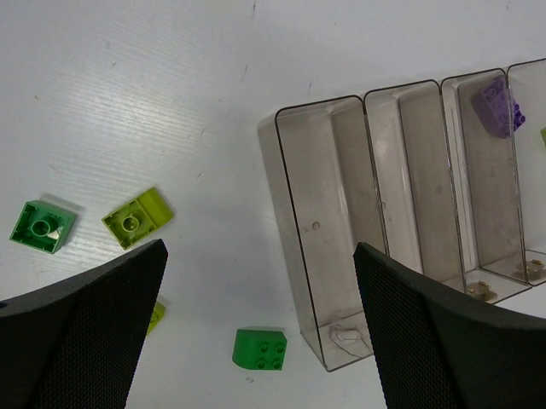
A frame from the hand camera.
1. If I stand where the camera is, which way do I move my hand to go from the yellow-green brick seen at (x=142, y=215) to the green brick seen at (x=44, y=225), right or left?
left
2. If the wrist camera were remounted upside down, on which side of the green brick seen at (x=44, y=225) would the gripper show up in its photos, left or right?
left
3. One statement says the yellow-green brick seen at (x=142, y=215) is right of the image centre; another says it is left. Which should be accepted, the second or the first?
the second
